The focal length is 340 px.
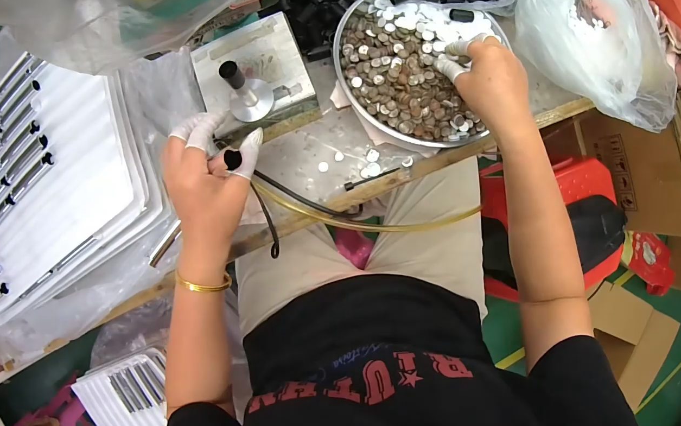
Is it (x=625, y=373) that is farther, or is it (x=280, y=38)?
(x=625, y=373)

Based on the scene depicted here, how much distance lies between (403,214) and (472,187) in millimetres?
124

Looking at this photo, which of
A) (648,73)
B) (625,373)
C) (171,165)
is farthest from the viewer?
(625,373)

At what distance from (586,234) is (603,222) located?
58 mm

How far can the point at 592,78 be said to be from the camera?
0.322 m

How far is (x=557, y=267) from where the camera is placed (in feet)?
0.938

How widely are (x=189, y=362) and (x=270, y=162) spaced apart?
248 millimetres

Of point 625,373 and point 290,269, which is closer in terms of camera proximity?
point 290,269

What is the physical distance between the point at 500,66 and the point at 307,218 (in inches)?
10.22

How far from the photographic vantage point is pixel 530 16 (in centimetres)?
32.6

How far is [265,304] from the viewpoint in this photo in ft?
1.538

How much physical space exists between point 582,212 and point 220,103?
25.96 inches

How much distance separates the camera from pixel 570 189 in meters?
0.585

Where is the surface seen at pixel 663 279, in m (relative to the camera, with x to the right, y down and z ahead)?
(1.430, 0.285, 0.949)

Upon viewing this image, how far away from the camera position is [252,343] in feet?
1.415

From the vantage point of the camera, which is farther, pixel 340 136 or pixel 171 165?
pixel 340 136

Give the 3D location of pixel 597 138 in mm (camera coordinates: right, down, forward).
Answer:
(658, -203, 664)

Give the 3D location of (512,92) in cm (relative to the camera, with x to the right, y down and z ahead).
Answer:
(15.8, -11.5, 27.1)

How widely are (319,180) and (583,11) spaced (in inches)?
21.06

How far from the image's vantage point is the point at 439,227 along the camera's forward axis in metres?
0.502

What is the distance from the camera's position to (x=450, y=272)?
47.0 cm

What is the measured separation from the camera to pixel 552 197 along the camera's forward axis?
11.19 inches

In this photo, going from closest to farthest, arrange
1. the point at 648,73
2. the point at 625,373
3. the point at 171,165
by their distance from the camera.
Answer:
1. the point at 171,165
2. the point at 648,73
3. the point at 625,373
